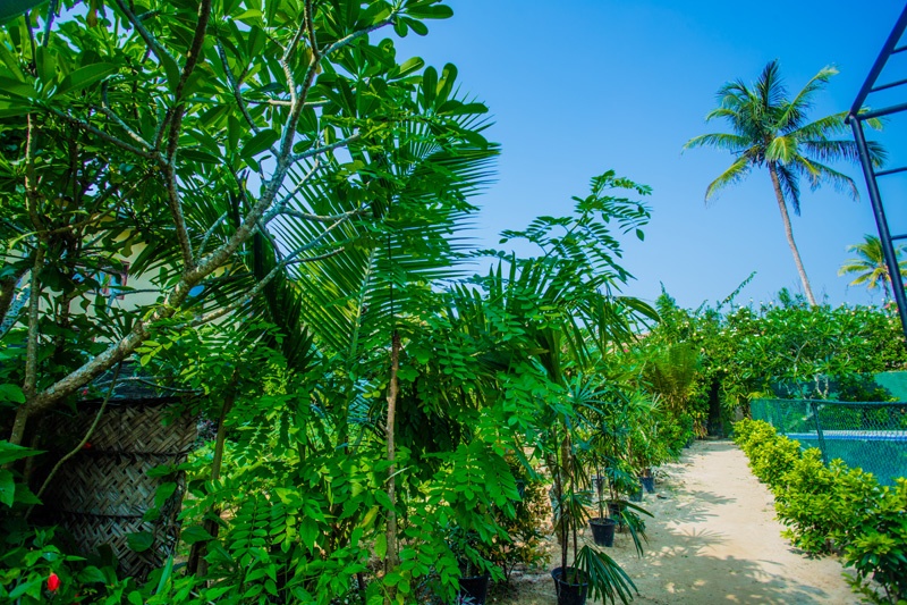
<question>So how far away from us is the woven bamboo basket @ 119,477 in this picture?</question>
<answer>2472 mm</answer>
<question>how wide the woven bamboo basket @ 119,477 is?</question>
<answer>808 mm</answer>
